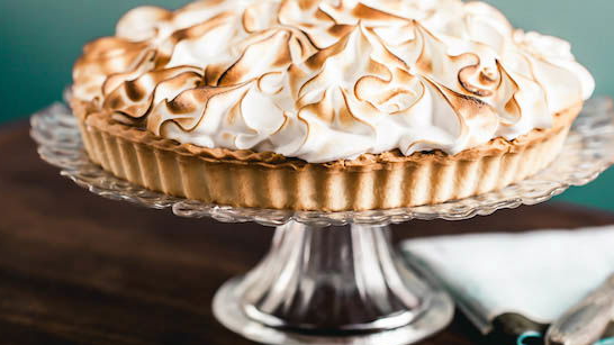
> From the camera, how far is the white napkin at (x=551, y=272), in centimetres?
71.6
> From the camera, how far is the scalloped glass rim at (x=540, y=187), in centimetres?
62.3
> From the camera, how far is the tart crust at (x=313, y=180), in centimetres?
59.0
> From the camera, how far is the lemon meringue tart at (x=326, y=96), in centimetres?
59.2
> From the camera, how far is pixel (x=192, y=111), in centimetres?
59.9
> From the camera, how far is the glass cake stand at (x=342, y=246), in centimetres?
69.7
